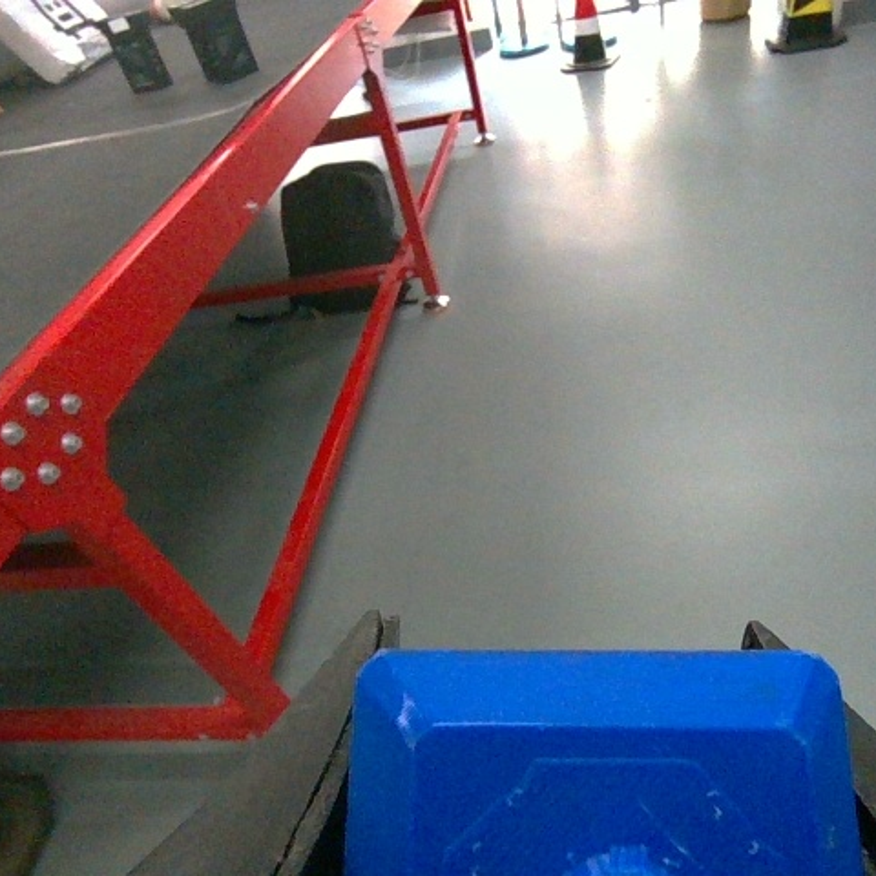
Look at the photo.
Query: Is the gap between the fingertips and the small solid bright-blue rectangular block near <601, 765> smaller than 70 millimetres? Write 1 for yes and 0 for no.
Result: 1
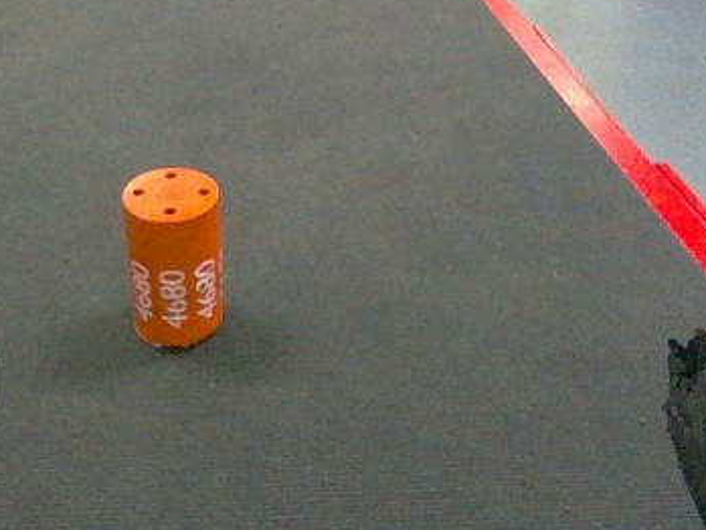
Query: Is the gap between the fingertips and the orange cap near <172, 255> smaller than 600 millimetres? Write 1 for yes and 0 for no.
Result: 1
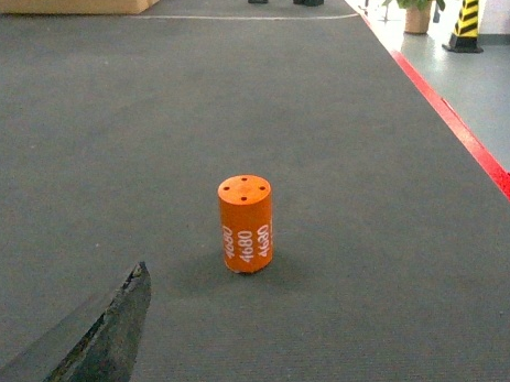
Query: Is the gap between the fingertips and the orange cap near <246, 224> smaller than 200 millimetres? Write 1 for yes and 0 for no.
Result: 0
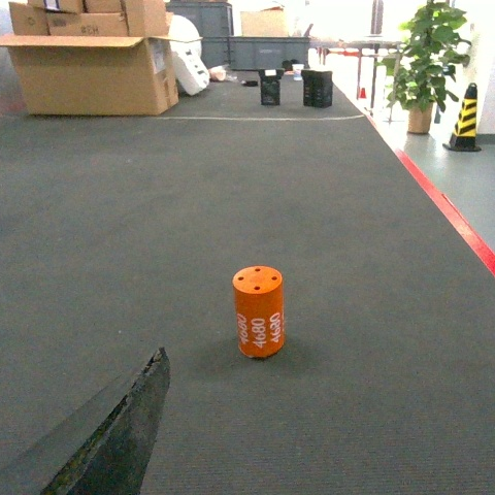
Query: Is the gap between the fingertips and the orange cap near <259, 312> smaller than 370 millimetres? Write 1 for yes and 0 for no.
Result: 1
